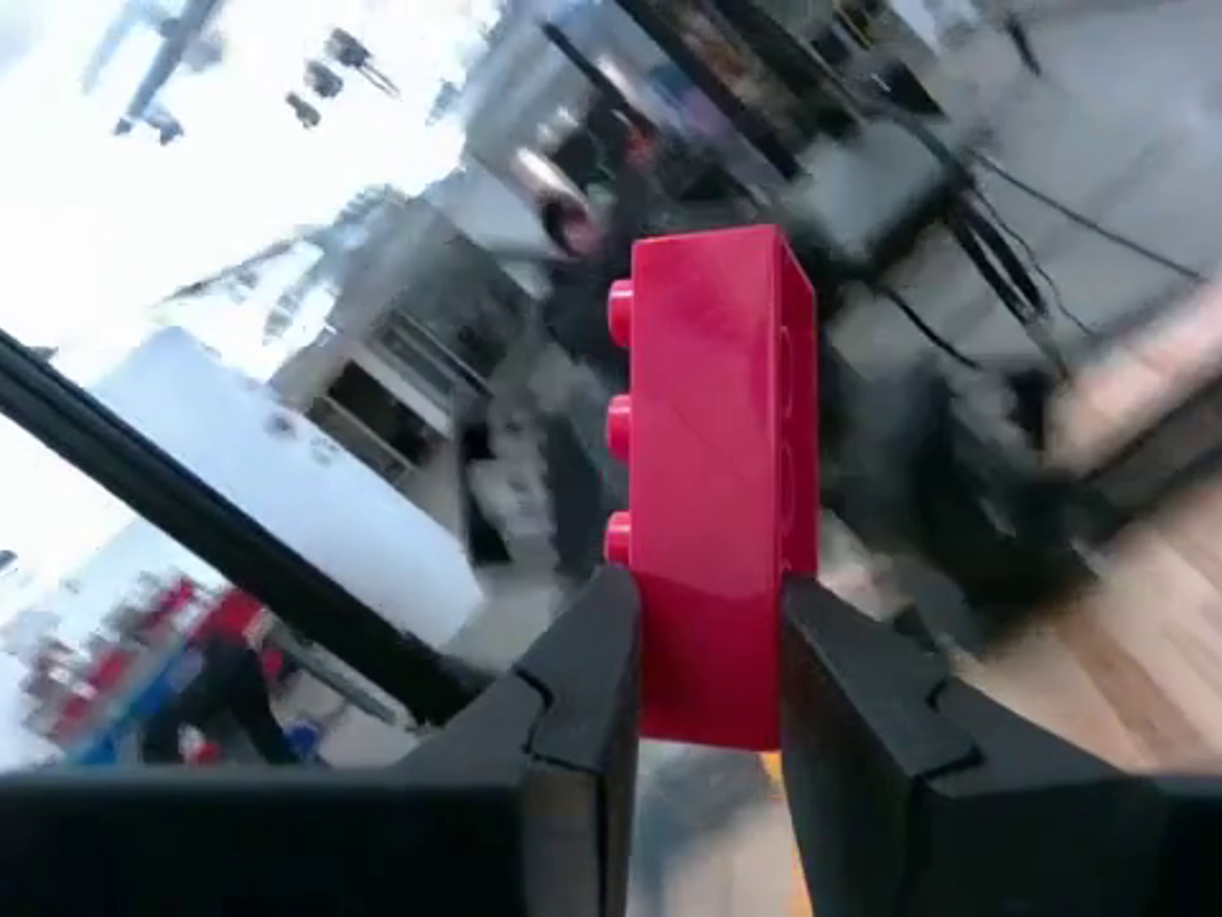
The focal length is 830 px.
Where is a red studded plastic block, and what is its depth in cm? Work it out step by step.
Location: (711, 424)
Endpoints: (712, 233), (712, 742)
Size in pixels = 742 - 233 = 509 px
Actual size ≈ 6.6 cm
Distance from the camera = focal length * actual size / size in pixels = 830 * 6.6 / 509 = 10.8 cm
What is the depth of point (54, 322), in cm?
351.3
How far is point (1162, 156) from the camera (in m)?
2.515
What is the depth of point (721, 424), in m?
0.108
